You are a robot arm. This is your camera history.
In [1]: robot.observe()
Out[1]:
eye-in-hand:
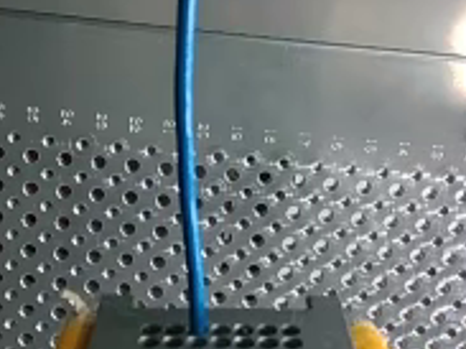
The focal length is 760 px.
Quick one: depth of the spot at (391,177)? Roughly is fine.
18 inches.

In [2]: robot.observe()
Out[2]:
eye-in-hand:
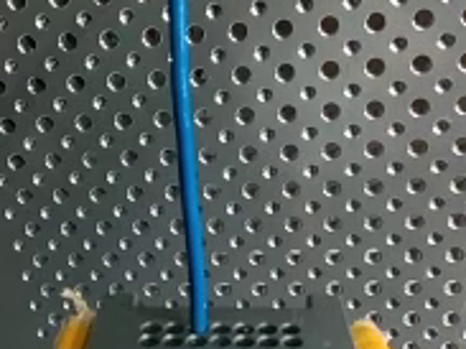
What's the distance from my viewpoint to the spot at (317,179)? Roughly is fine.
15 inches.

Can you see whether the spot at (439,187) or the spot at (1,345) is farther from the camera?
The spot at (1,345).

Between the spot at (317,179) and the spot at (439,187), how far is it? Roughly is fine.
2 inches.

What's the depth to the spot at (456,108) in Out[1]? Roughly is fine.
18 inches.

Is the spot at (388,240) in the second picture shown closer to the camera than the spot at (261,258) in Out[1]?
Yes.

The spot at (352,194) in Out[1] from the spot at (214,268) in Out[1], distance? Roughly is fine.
4 inches.

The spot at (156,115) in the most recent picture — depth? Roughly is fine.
15 inches.

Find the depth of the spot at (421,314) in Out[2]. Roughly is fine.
16 inches.

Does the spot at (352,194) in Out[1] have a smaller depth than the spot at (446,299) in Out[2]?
No.

